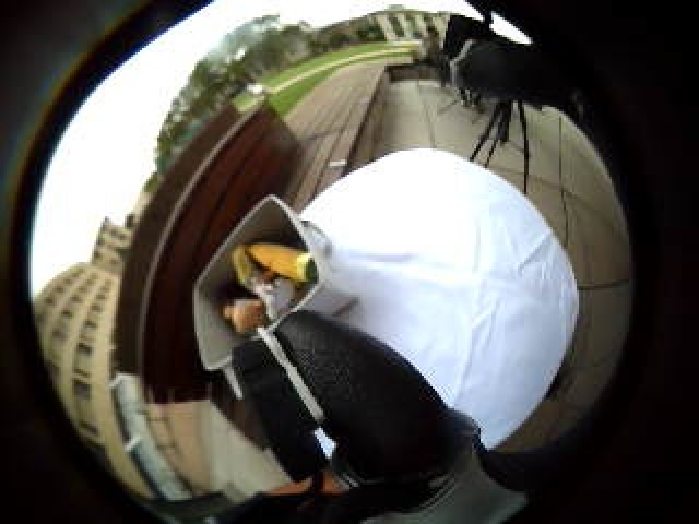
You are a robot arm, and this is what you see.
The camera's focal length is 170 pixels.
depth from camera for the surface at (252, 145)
1.122 m
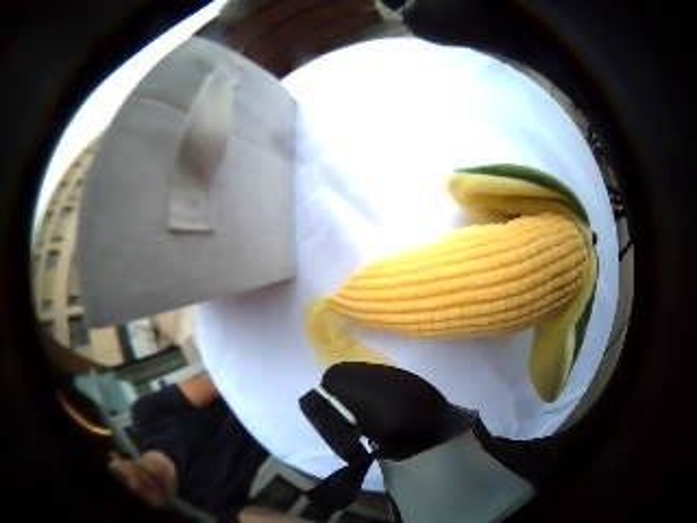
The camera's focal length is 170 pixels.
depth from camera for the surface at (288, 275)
0.172 m
